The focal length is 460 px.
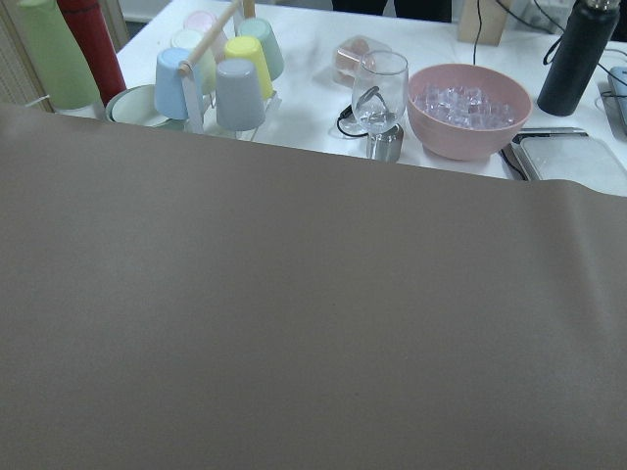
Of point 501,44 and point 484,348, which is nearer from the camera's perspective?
point 484,348

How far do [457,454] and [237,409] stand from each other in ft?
0.590

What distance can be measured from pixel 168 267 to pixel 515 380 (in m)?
0.353

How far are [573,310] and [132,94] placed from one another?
72.8 cm

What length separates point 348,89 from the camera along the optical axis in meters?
0.911

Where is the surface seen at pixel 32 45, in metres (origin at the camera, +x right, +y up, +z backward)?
(-0.394, 0.270, -0.635)

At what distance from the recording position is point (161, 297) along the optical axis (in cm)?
45.4

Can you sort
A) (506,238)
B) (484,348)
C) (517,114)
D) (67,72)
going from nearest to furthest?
(484,348)
(506,238)
(67,72)
(517,114)

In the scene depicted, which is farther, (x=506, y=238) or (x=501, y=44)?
(x=501, y=44)

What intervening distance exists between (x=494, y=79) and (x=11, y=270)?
753mm

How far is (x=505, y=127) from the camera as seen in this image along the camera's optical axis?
2.168 ft

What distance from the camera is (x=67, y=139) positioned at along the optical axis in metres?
0.621

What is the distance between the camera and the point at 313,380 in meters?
0.398

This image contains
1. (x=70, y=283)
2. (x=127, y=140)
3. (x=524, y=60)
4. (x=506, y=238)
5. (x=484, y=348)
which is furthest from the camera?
(x=524, y=60)

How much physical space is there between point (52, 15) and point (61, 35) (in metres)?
0.029

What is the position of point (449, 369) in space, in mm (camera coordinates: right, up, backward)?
(121, -118, -407)

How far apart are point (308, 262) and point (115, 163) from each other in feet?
0.982

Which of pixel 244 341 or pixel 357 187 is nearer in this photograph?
pixel 244 341

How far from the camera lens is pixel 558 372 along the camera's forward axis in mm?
406

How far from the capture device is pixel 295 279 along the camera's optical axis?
471 mm

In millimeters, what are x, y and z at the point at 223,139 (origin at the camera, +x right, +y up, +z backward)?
(-124, 135, -625)

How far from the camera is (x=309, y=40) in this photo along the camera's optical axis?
41.33 inches

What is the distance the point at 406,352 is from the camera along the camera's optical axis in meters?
0.417
